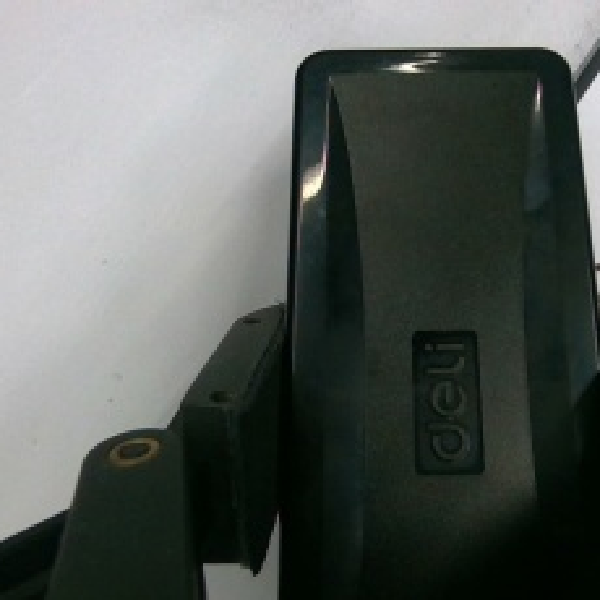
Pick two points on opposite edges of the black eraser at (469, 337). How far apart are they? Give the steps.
Physical span ≈ 4.2 cm
Edge pixels: (290, 337), (596, 337)
Apparent span = 596 − 290 = 306 px
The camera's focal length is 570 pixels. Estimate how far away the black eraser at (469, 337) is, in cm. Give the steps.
Depth = focal length × physical span / apparent span = 570 × 4.2 / 306 = 7.8 cm
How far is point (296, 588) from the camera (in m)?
0.070
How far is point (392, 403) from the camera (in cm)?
7.4
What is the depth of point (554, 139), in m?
0.086
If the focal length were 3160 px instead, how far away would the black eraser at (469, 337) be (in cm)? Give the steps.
Depth = focal length × physical span / apparent span = 3160 × 4.2 / 306 = 43.4 cm
